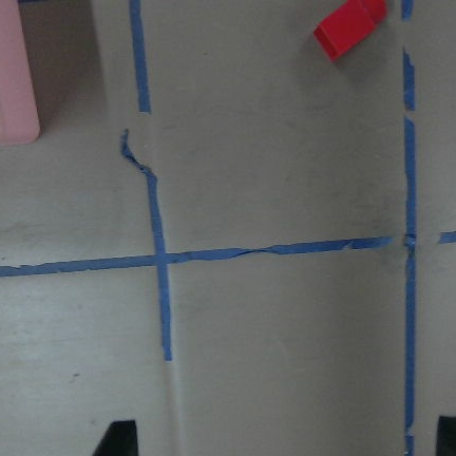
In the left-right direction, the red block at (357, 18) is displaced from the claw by 7.6 cm to the right.
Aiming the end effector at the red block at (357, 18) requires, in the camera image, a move up.
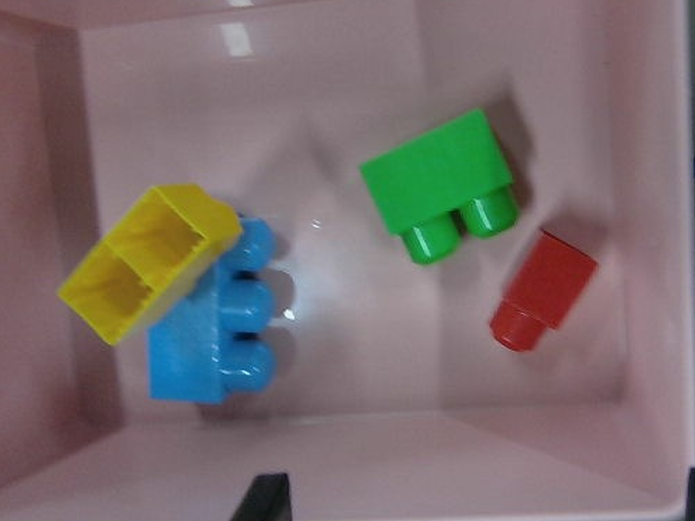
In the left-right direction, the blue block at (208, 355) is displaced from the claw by 12.4 cm to the left.
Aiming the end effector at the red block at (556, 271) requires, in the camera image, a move up.
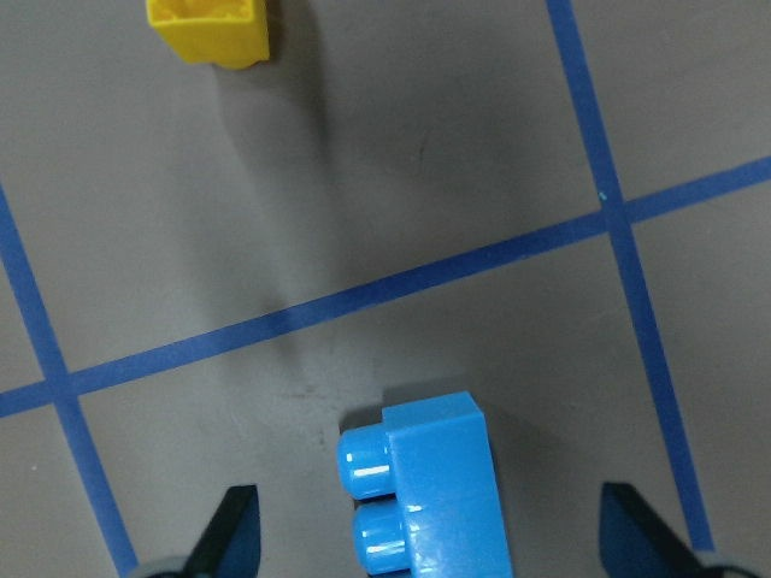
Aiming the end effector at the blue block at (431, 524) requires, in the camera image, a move down.
